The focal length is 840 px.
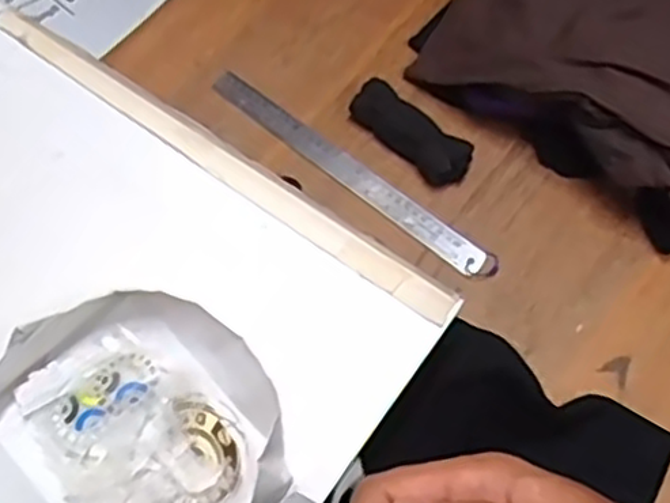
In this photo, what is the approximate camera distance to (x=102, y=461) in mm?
525

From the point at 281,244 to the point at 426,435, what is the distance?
0.599 ft

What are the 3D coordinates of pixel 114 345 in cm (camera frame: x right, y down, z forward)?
(-14.3, 6.1, 55.2)

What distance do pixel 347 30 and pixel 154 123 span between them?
12.59 inches

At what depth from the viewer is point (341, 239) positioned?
59.5 centimetres

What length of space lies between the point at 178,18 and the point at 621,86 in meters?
0.46

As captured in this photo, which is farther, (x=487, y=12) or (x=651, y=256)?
(x=487, y=12)

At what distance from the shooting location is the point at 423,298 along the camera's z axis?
1.880ft

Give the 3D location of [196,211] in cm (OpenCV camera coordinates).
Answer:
(-9.9, -2.9, 60.7)

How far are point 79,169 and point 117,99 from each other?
6.1 cm

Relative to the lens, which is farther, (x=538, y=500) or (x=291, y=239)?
(x=291, y=239)

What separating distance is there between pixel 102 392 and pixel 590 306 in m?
0.43

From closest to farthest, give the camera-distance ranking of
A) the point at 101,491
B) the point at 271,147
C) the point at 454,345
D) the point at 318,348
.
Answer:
1. the point at 101,491
2. the point at 318,348
3. the point at 454,345
4. the point at 271,147

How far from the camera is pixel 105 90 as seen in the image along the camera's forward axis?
0.64 m

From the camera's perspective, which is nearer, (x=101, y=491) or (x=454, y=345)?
(x=101, y=491)

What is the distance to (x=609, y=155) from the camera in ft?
2.39

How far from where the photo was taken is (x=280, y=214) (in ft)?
1.98

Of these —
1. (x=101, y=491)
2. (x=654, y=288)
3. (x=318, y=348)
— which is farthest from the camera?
(x=654, y=288)

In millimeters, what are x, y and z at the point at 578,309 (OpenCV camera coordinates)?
(216, 51, 742)

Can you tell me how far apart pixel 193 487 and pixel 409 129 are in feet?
1.35

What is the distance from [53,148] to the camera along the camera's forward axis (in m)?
0.63

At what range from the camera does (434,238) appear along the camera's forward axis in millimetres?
773

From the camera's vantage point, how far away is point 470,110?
0.82 meters
